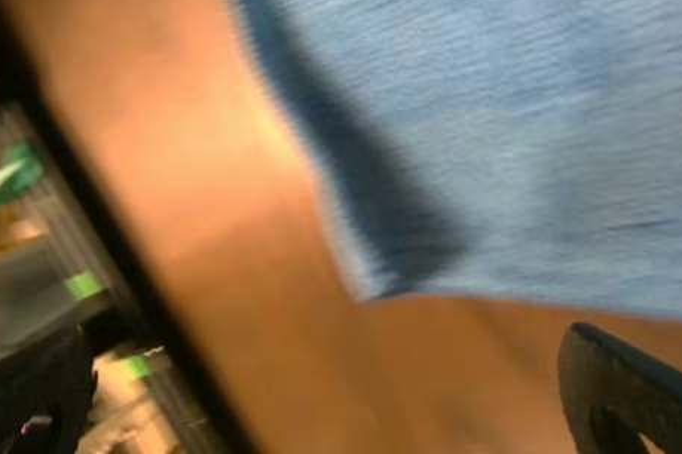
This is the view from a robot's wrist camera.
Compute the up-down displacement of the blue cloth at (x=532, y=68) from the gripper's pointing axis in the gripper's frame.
46 mm up relative to the gripper axis.

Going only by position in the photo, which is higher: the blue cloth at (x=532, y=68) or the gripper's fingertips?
The blue cloth at (x=532, y=68) is higher in the photo.

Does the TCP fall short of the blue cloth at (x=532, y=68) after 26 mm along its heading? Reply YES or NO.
YES

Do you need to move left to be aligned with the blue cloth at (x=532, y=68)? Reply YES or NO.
NO

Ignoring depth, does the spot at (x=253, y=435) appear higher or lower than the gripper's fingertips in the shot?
The spot at (x=253, y=435) is lower in the shot.

